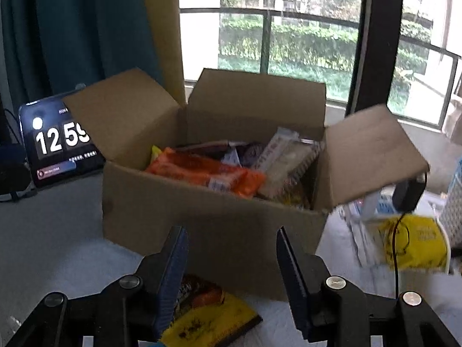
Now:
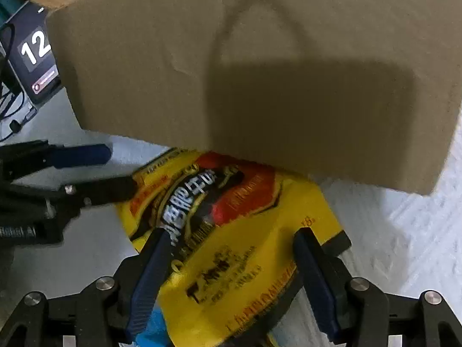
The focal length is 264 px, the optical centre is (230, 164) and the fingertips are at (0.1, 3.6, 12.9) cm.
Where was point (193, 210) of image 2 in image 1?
[182, 300]
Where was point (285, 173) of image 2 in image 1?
[226, 291]
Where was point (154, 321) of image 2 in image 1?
out of view
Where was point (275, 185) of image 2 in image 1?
[222, 293]
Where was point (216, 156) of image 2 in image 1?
[192, 276]
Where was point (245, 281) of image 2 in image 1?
[210, 331]
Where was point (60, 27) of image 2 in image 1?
[110, 178]
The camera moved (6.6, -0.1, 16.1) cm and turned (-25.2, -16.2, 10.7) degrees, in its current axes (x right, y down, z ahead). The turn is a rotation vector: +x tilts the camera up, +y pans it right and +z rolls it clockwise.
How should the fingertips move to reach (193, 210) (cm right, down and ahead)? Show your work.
Match in image 1: (182, 300)
Lens distortion: noticeable, but triangulation still works here
Without the rotation = (182, 300) rotated by (25.2, 16.2, -10.7) degrees = (272, 172)
Parallax in x = 272 − 193 = 79 px
Pixels from centre = 272 − 230 = 42 px
Depth = (focal length × move right − pixels from centre × move ahead) ÷ parallax = (264 × 6.6 − 42 × 16.1) ÷ 79 = (1742.4 − 676.2) ÷ 79 = 1066.2 ÷ 79 = 13.5 cm
Right of the camera = (x − centre x) × depth ÷ focal length = (193 − 230) × 13.5 ÷ 264 = -1.9 cm
Down from the camera = (y − centre y) × depth ÷ focal length = (210 − 164) × 13.5 ÷ 264 = 2.4 cm
From the fingertips = (right, down, depth) − fingertips = (-1.9, 2.4, 13.5) − (0.1, 3.6, 12.9) = (-2.0, -1.2, 0.6) cm
Is that point where the fingertips would close? maybe
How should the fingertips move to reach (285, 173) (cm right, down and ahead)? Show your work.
Match in image 1: (226, 291)
Lens distortion: too large to triangulate
Depth ≈ 14.2 cm
Right of the camera = (x − centre x) × depth ÷ focal length = (285 − 230) × 14.2 ÷ 264 = 3.0 cm
Down from the camera = (y − centre y) × depth ÷ focal length = (173 − 164) × 14.2 ÷ 264 = 0.5 cm
From the fingertips = (right, down, depth) − fingertips = (3.0, 0.5, 14.2) − (0.1, 3.6, 12.9) = (2.9, -3.1, 1.3) cm
Is that point where the fingertips would close? no
